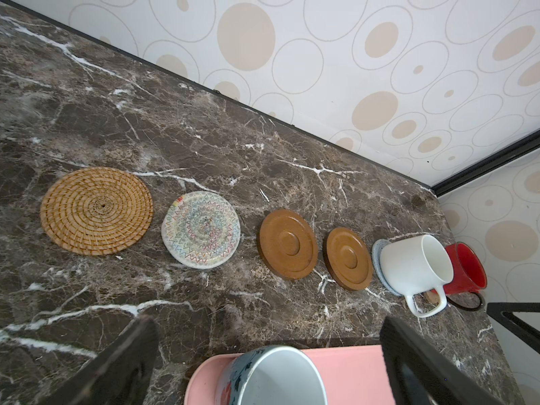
extra camera distance the grey-blue coaster seen at (378, 253) compared to point (254, 16): 78 mm
point (382, 146) depth: 644 mm
camera depth of point (167, 259): 281 mm
camera-to-point (314, 193) distance: 464 mm
camera range to point (306, 36): 418 mm
point (466, 183) depth value: 728 mm
point (321, 83) depth: 491 mm
